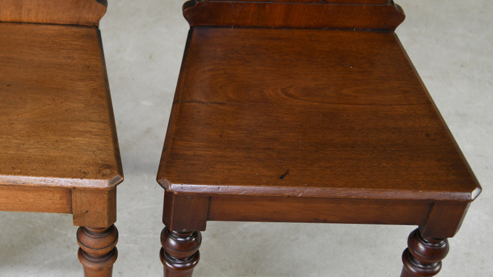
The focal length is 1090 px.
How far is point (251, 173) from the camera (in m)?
1.510
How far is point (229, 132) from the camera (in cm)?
158.1
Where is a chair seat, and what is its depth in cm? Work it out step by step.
Location: (307, 119)
Edges: (175, 101), (455, 143)
Size in the image = √((455 − 175)² + (143 − 101)²) = 283 px
Real size ≈ 41.6 cm
Depth = focal length × real size / size in the image = 1090 × 41.6 / 283 = 160.2 cm
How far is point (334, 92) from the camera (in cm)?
166.3
